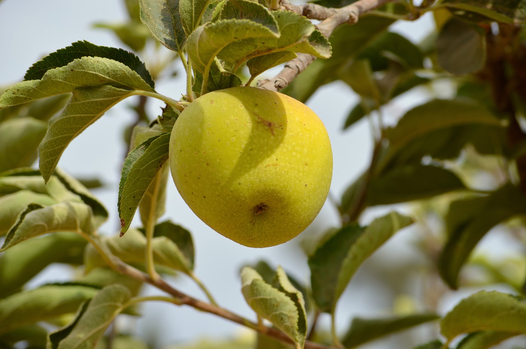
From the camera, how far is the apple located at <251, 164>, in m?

0.292 m, roughly.

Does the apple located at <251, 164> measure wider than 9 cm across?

no

